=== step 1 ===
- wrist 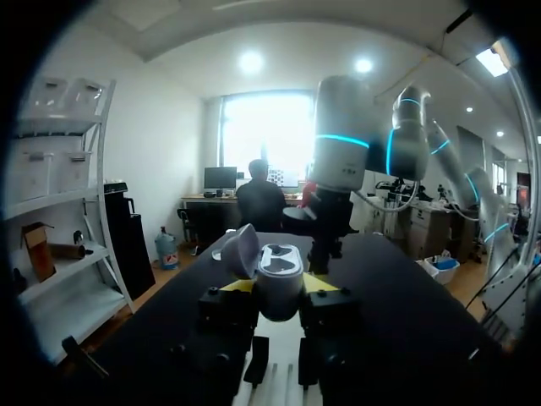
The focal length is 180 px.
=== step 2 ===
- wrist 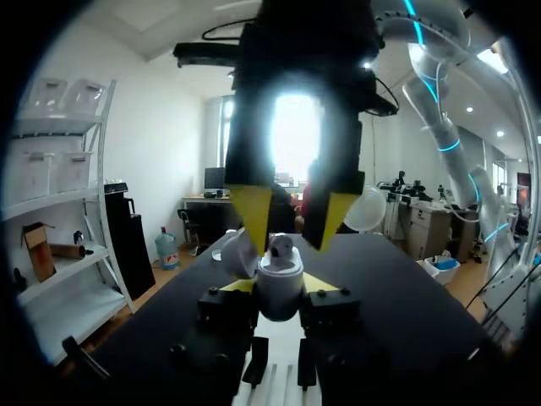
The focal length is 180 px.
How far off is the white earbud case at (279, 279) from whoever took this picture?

Approximately 0.08 metres

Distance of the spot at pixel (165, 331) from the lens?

Approximately 0.20 metres

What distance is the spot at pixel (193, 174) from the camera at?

Approximately 2.62 metres

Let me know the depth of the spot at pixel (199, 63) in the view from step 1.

Approximately 1.59 metres

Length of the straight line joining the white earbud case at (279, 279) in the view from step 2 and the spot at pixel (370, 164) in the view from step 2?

Approximately 3.15 metres

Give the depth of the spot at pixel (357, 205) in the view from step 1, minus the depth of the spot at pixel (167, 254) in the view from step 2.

-0.45 metres

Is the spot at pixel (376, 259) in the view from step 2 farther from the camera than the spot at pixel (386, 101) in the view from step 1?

Nope

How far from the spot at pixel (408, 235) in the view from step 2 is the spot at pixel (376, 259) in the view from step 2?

Approximately 1.79 metres

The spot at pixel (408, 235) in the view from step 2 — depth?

Approximately 1.71 metres

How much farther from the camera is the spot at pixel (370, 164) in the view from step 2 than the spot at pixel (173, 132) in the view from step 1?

0.67 metres

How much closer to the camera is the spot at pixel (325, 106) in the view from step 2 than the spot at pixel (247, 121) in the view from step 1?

2.67 metres

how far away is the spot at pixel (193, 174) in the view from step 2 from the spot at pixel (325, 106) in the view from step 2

Approximately 2.94 metres

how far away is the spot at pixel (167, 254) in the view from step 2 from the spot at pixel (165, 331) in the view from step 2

Approximately 1.79 metres

